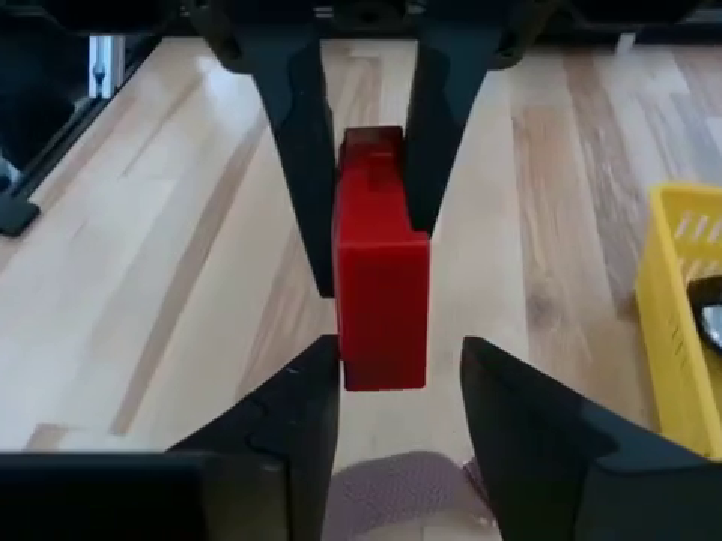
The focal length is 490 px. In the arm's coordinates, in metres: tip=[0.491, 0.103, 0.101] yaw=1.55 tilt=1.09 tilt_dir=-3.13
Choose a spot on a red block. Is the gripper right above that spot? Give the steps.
Red block: pixel (379, 248)
Where the gripper would land: (403, 355)
Error right in the image ≈ -0.004 m
Error up in the image ≈ -0.002 m
Image right, in the arm's axes = (cos(yaw), sin(yaw)) = (cos(1.55), sin(1.55)) = (0.021, 1.000)
Image up, in the arm's axes = (-sin(yaw), cos(yaw)) = (-1.000, 0.021)
Move = error right × image right + error up × image up = -0.004 × (0.021, 1.000) + (-0.002) × (-1.000, 0.021) = (0.002, -0.004) m
New position = tip + move = (0.491, 0.103) + (0.002, -0.004) = (0.493, 0.099) m
Length of the move = √(0.002² + (-0.004)²) = 0.004 m
Lined up (within 0.02 m)? 0.004 < 0.02, so yes
